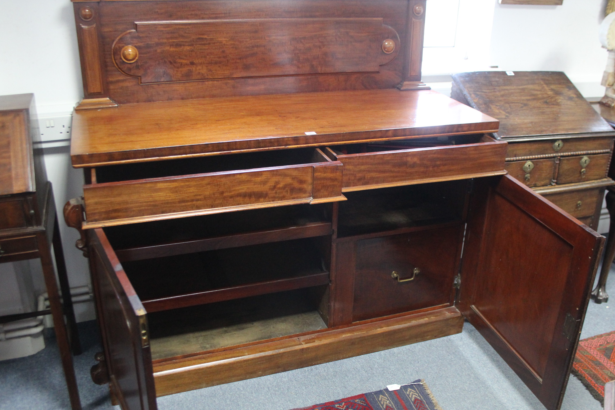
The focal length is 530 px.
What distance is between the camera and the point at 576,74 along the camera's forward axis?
9.90ft

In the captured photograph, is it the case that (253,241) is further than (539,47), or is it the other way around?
(539,47)

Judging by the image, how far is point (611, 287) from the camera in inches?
110

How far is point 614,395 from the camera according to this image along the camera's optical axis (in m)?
1.81

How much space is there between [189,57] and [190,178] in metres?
0.76

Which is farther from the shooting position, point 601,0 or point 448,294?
point 601,0

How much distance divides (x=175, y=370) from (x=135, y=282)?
1.22 ft

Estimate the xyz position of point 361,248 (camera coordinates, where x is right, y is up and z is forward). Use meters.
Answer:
(0.22, -0.18, 2.14)

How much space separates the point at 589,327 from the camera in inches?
97.5

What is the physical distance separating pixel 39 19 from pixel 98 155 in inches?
35.4

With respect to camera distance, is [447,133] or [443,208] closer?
[447,133]

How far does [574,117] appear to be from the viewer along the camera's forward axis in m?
2.44

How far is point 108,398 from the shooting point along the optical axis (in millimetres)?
2052

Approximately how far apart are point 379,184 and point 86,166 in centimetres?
93

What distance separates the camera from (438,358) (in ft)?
7.40

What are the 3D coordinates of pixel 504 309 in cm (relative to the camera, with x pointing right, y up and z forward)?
(77, -41, 207)

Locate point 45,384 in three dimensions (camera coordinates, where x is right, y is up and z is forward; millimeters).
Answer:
(-1030, -705, 2109)

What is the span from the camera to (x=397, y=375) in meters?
2.16

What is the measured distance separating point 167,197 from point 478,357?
1492 millimetres

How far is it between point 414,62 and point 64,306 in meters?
1.84

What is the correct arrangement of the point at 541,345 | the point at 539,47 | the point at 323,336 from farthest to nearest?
the point at 539,47
the point at 323,336
the point at 541,345

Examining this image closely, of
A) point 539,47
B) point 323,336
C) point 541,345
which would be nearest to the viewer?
point 541,345

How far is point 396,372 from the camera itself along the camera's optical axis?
7.13 feet
